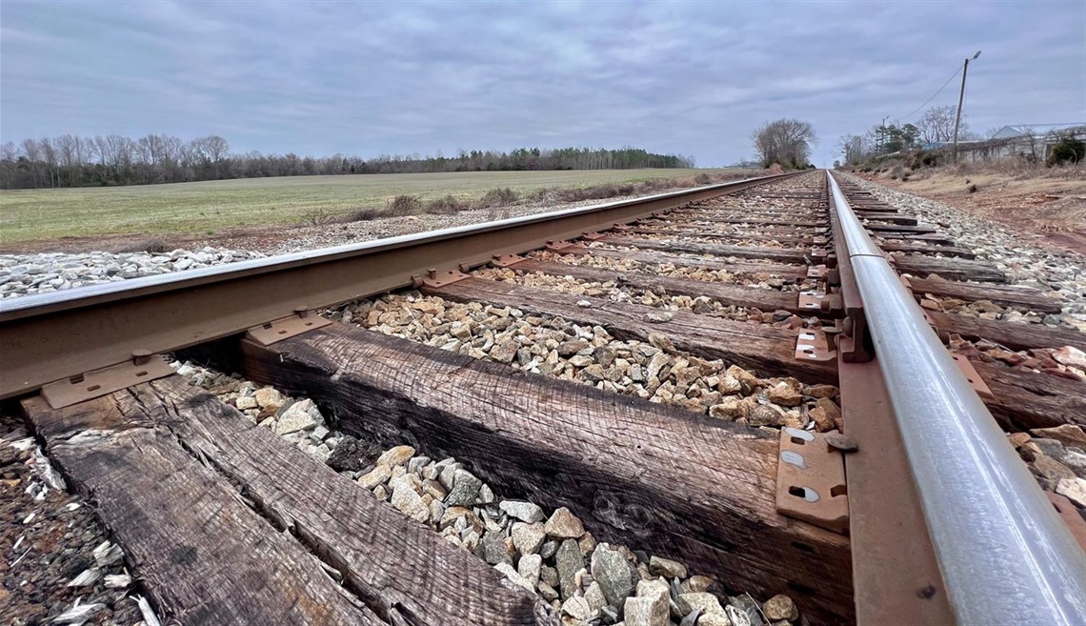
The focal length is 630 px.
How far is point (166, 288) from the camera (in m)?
1.299
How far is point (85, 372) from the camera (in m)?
1.174
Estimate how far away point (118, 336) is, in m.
1.241
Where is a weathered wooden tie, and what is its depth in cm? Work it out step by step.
Pixel: (988, 293)
Endpoints: (909, 283), (1061, 303)
Size in the image = sqrt((1061 - 909)^2 + (303 - 283)^2) = 153 px
Real size ≈ 42.6 cm
Depth = focal length * real size / size in the image = 630 * 42.6 / 153 = 175.4 cm
